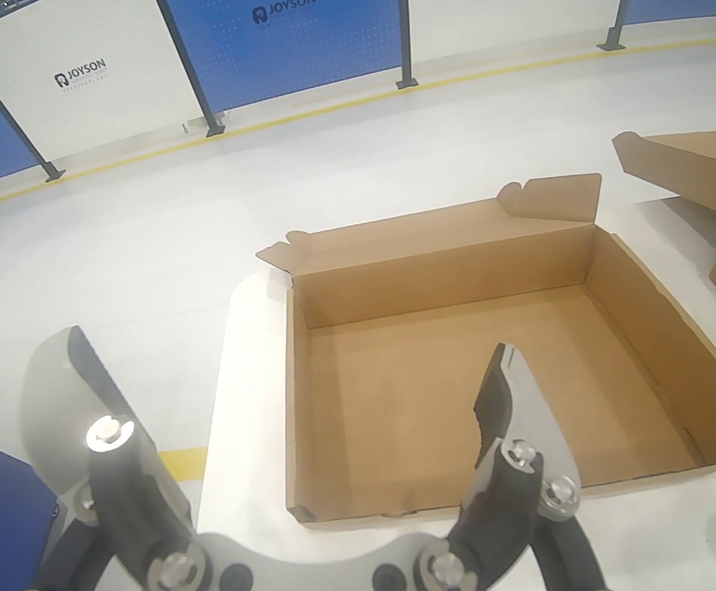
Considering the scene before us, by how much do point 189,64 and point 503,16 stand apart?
2.194 m

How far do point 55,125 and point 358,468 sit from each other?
147.54 inches

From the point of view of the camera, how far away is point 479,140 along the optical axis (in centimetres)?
215.2

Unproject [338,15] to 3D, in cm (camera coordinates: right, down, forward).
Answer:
(-13.1, -185.0, 249.6)

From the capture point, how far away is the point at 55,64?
2402 millimetres

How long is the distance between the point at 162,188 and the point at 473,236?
255.8 cm

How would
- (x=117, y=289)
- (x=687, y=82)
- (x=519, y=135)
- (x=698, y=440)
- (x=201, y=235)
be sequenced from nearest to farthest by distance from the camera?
(x=698, y=440), (x=117, y=289), (x=201, y=235), (x=519, y=135), (x=687, y=82)

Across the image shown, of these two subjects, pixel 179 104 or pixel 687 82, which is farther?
pixel 179 104

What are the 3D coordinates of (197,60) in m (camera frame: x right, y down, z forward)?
(-1.141, -1.683, 2.569)

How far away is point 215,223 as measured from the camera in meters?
1.993

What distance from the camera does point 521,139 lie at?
208.7 cm

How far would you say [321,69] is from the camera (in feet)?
8.995

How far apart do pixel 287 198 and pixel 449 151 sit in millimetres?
924

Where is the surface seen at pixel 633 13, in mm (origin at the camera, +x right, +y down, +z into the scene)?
(1903, -1951, 2642)

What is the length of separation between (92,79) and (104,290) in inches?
73.93

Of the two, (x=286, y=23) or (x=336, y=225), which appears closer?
(x=336, y=225)

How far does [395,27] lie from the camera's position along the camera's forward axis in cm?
258.9

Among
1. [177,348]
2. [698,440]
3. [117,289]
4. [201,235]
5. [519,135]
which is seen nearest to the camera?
[698,440]

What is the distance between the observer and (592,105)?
88.48 inches

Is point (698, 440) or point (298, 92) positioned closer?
point (698, 440)

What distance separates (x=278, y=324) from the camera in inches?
16.70

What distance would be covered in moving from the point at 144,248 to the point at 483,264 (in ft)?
6.752

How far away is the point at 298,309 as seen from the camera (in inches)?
14.74
